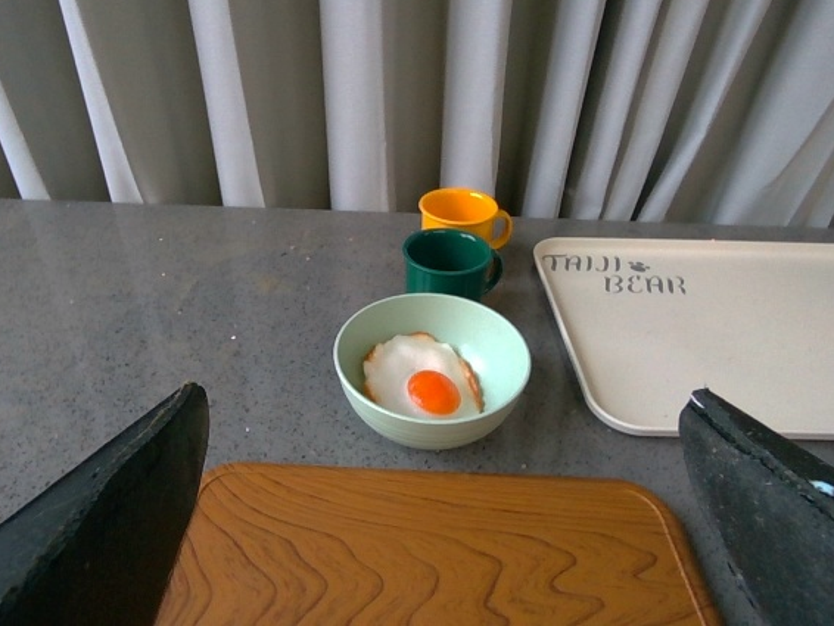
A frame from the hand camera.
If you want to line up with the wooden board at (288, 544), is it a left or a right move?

left

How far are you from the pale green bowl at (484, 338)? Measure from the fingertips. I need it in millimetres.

341

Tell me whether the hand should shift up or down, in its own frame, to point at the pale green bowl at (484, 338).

down

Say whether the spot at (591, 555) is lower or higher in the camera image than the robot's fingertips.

lower

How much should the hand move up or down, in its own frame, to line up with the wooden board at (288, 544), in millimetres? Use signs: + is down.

+215

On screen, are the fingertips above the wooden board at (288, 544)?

yes

